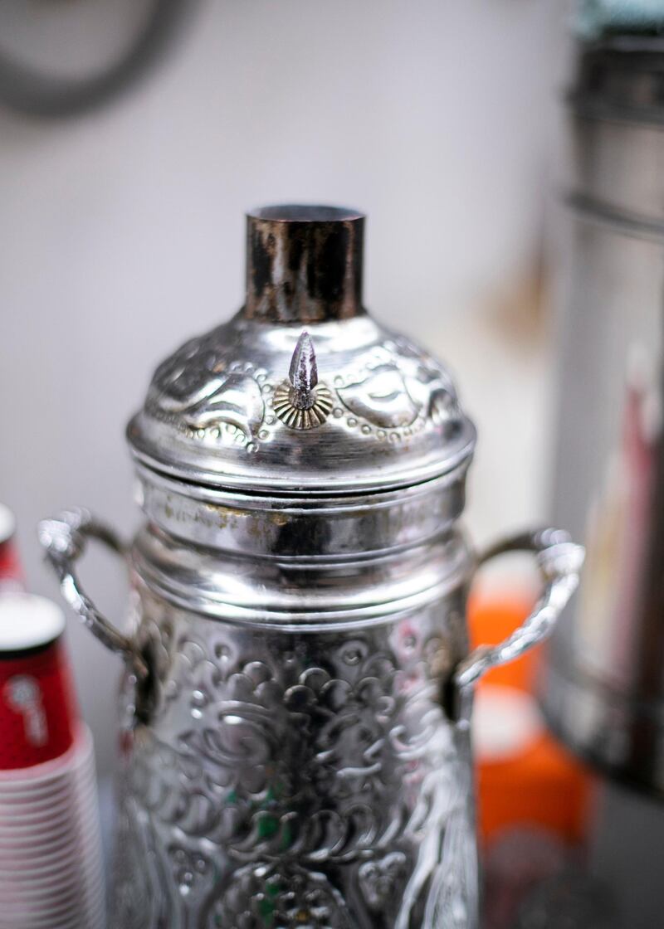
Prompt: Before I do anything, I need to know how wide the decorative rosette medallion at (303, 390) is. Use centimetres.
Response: 3.2 centimetres

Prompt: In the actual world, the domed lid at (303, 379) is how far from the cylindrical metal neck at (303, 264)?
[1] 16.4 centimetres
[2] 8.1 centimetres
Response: 2

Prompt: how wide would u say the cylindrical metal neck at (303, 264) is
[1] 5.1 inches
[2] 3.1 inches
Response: 2

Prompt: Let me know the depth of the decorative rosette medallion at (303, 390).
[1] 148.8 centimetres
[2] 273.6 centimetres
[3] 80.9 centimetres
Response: 3

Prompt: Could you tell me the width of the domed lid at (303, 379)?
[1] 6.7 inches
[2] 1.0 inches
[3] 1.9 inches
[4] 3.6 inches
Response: 1

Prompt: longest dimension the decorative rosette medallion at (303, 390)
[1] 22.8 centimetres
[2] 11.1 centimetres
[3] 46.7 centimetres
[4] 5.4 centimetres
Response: 4

